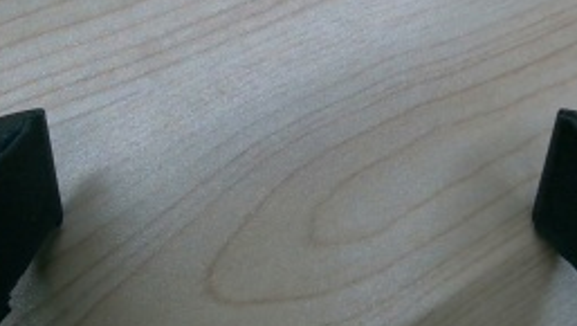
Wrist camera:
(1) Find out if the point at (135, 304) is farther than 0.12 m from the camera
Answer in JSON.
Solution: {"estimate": false}
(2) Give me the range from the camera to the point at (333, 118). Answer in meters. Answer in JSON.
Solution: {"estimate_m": 0.106}
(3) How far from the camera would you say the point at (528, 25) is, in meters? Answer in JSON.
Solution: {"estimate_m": 0.118}
